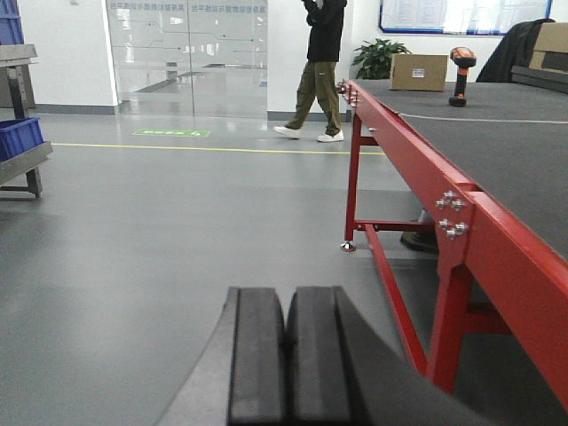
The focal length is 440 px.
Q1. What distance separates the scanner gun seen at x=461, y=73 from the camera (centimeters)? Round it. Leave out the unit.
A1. 148

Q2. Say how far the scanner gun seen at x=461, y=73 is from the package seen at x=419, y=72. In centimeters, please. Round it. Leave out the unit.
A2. 44

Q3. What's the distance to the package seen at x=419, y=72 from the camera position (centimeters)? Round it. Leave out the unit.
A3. 190

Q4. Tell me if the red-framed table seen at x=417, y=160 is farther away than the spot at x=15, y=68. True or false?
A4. False.

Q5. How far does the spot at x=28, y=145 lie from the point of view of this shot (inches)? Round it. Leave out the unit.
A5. 95

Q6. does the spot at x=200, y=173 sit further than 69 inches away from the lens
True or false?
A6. True.

